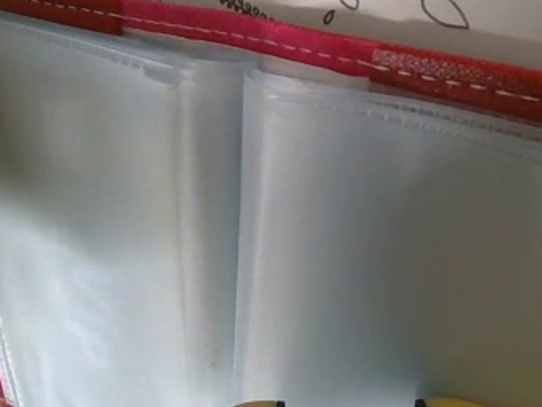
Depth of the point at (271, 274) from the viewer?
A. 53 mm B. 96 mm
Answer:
B. 96 mm
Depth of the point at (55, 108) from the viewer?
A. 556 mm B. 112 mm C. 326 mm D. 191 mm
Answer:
B. 112 mm
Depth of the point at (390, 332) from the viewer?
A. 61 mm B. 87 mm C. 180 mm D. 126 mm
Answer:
B. 87 mm
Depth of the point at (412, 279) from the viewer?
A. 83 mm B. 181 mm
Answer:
A. 83 mm
